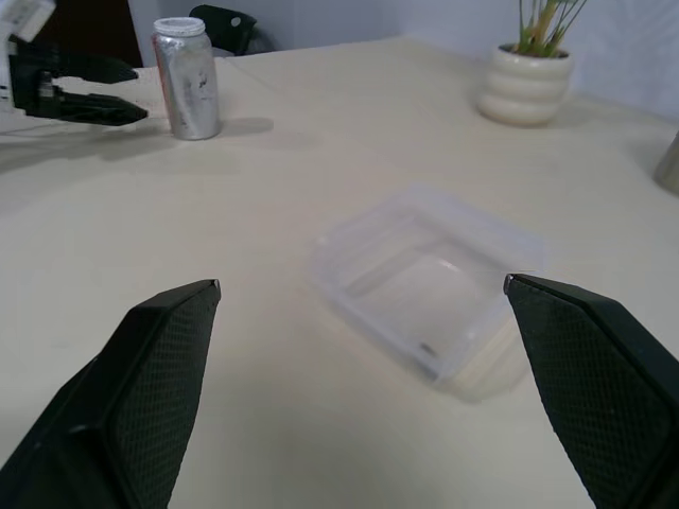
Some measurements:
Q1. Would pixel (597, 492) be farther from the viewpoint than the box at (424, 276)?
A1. no

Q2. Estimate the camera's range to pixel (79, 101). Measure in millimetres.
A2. I'd estimate 370 millimetres.

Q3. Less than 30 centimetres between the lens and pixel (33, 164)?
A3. no

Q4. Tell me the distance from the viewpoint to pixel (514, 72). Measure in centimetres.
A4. It's about 46.5 centimetres away.

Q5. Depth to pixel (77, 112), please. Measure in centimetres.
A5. Looks like 37.3 centimetres.

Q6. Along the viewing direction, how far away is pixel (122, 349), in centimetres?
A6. About 6.6 centimetres from the camera.

